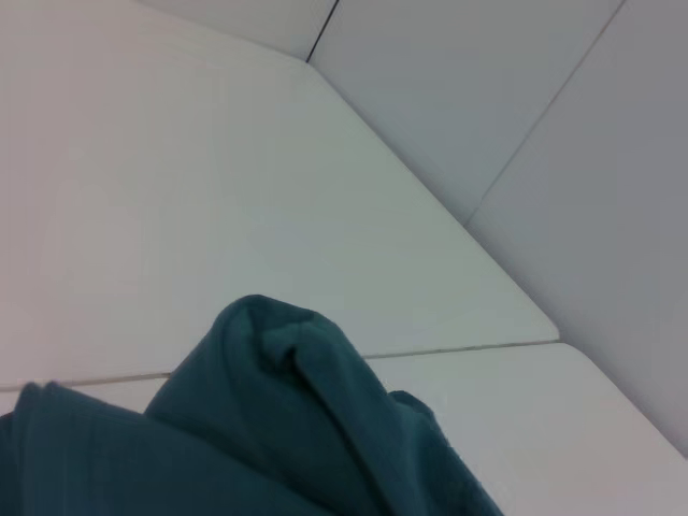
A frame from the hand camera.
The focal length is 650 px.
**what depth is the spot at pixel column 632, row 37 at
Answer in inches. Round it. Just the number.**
27

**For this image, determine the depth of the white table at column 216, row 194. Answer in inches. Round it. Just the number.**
22

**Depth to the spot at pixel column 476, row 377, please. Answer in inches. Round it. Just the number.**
21

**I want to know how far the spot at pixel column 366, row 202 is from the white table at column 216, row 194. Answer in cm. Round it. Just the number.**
21

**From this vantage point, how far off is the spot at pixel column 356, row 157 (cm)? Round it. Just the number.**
82

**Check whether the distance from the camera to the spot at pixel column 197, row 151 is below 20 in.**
no

